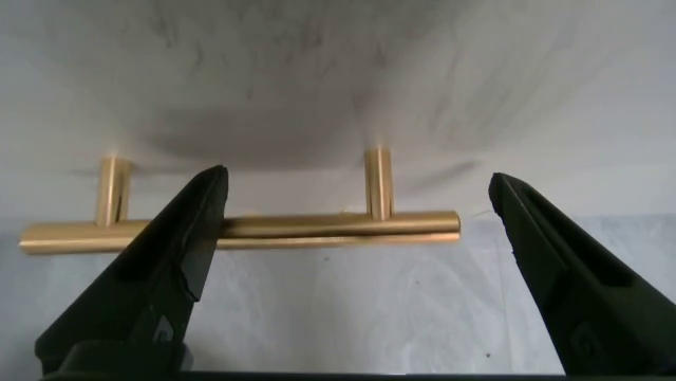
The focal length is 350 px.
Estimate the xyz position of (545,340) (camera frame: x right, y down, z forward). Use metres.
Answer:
(0.296, 0.215, 0.482)

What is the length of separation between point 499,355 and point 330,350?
236 mm

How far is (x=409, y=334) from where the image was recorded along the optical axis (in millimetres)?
482

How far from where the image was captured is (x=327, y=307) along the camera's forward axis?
1.606 feet

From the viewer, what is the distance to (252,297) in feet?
1.617

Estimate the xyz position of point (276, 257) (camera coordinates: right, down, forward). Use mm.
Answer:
(-87, 102, 504)

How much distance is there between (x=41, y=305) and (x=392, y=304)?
1.640ft

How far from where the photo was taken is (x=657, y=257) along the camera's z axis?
20.35 inches

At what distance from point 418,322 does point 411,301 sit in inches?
1.19

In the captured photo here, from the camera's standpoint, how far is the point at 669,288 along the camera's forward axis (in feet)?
1.655

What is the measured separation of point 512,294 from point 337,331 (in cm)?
25.8

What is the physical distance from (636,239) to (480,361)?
0.307 metres

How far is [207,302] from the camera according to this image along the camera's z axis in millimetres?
489

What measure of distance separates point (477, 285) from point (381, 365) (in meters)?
0.178

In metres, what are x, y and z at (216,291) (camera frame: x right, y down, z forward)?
(-0.172, 0.148, 0.494)

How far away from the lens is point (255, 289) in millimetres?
495

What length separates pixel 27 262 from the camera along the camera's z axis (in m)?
0.500

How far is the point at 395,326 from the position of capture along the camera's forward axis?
48.4 centimetres
